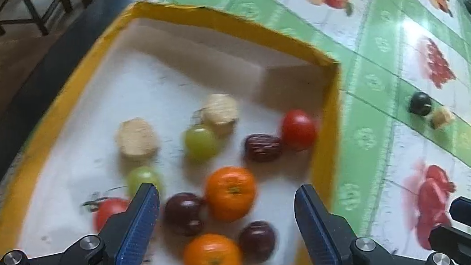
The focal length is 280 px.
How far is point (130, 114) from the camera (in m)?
0.21
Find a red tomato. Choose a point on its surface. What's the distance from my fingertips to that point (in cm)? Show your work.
Where the fingertips would meet: pixel (225, 196), depth ≈ 13.1 cm
Red tomato: pixel (297, 131), depth ≈ 19.9 cm
Forward = object depth - fingertip depth = 19.9 - 13.1 = 6.8 cm
Right of the fingertips ≈ 5.3 cm
Down from the fingertips ≈ -2.9 cm
Distance = sqrt(forward^2 + right^2 + down^2) = sqrt(6.8^2 + 5.3^2 + (-2.9)^2) = 9.1 cm
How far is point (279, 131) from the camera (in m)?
0.21
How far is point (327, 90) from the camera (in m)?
0.21
